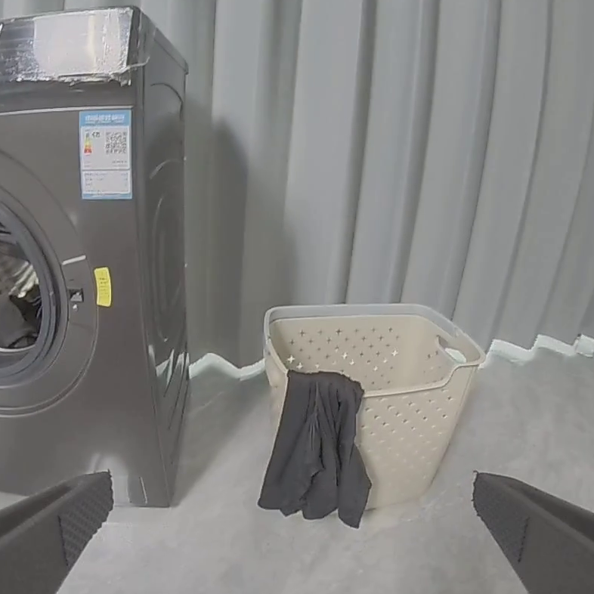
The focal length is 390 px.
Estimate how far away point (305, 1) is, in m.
0.900
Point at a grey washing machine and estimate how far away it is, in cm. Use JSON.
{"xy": [4, 165], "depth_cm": 44.5}
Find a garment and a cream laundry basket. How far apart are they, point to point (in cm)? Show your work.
Garment: pixel (316, 475), depth ≈ 56.8 cm
Cream laundry basket: pixel (412, 363), depth ≈ 86.9 cm
Gap in the image plane ≈ 26.9 cm
Depth gap = 86.9 − 56.8 = 30.1 cm
Straight-line distance = √(gap in the image plane² + depth gap²) = √(26.9² + 30.1²) = 40.4 cm
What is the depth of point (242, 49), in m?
0.897
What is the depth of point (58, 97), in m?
0.417
